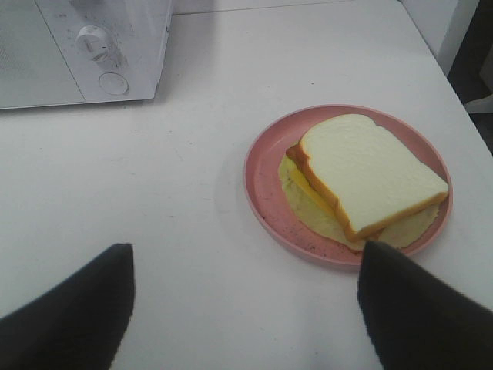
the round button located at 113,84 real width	35 mm
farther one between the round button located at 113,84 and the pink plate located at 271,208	the round button
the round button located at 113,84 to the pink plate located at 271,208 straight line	262 mm
